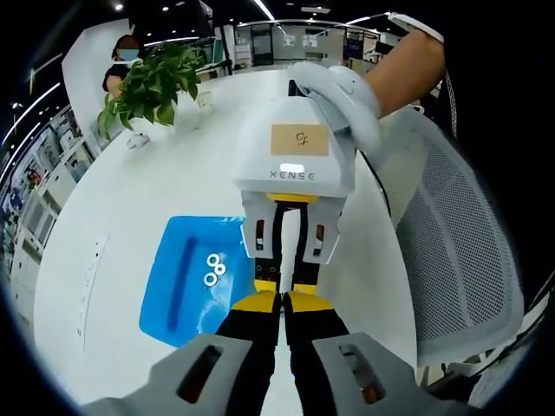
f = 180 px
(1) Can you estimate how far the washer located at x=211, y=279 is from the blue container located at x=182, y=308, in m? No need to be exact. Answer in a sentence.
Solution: The 3D distance between the blue container located at x=182, y=308 and the washer located at x=211, y=279 comes to 0.06 m.
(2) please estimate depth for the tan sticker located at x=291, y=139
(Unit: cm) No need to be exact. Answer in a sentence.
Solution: The estimated depth of the tan sticker located at x=291, y=139 from the camera is 8 cm.
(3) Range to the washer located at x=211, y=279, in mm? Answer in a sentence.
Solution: From the viewpoint of this photo, the washer located at x=211, y=279 is 222 mm away.
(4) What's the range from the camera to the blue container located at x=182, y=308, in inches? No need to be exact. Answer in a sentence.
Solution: The blue container located at x=182, y=308 lies at roughly 8 in from the camera.
